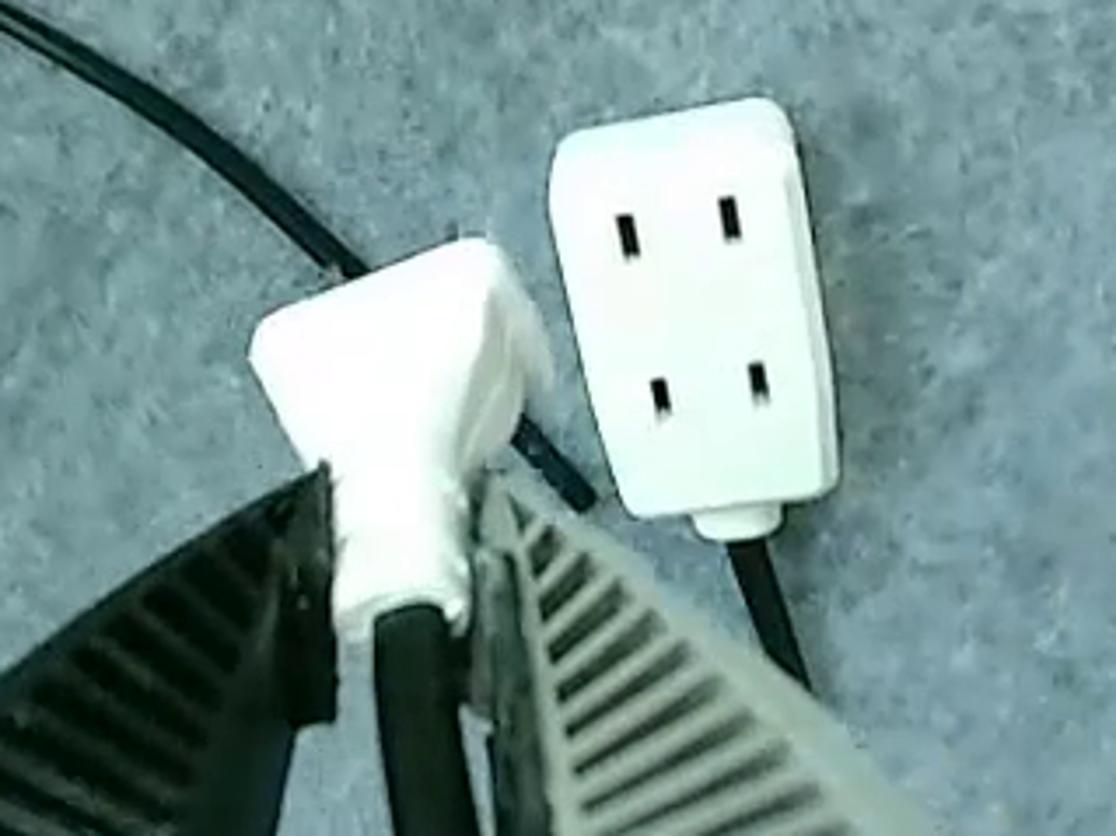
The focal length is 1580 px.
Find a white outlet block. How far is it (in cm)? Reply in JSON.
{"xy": [694, 316], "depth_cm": 19.1}
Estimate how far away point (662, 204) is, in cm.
18.7
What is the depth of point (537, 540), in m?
0.122
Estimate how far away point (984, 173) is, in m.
0.198
